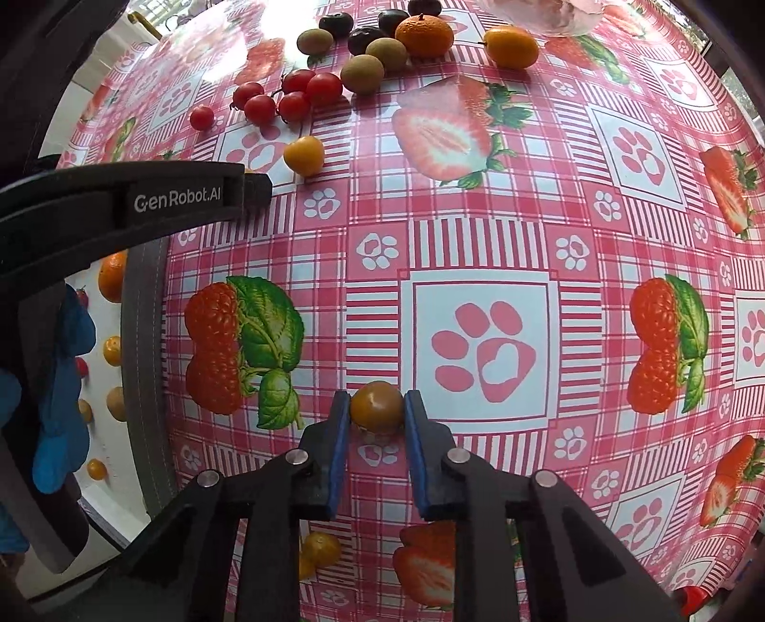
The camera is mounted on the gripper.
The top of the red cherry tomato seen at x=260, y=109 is 2 centimetres above the table.
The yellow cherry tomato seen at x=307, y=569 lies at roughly 13 centimetres from the camera.
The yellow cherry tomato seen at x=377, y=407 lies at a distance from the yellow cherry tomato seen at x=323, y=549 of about 9 centimetres.
